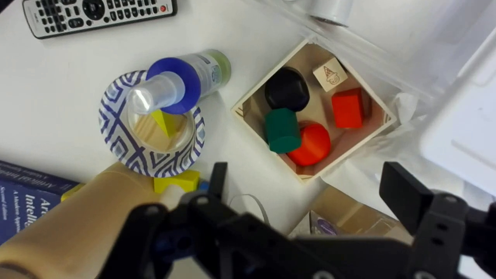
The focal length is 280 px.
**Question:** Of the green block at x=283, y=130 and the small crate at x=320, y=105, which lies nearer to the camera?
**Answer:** The closer one is the green block.

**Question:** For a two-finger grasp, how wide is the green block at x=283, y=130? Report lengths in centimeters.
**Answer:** Roughly 4.0 centimeters.

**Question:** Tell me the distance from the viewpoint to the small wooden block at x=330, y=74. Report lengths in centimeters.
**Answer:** Looks like 33.7 centimeters.

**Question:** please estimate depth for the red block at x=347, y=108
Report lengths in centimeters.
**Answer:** I'd say 34.8 centimeters.

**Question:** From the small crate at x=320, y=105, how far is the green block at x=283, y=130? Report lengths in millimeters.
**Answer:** The distance is about 82 millimeters.

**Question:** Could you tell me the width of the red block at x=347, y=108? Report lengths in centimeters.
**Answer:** Something like 3.6 centimeters.

